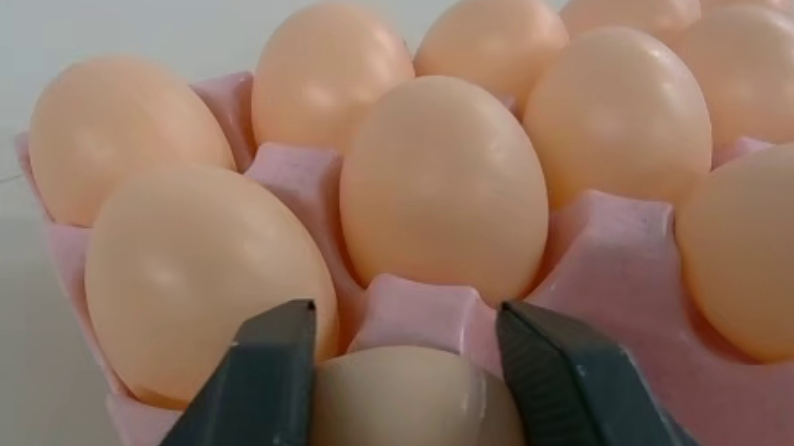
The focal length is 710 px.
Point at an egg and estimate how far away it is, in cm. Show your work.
Pixel: (441, 178)
Opposite edges: (341, 171), (546, 201)
Span in the image = sqrt((546 - 341)^2 + (201 - 171)^2) = 207 px
Real span ≈ 3.6 cm
Depth = focal length * real span / span in the image = 710 * 3.6 / 207 = 12.3 cm
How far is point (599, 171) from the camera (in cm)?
12.8
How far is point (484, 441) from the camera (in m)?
0.080
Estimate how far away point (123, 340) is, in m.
0.115
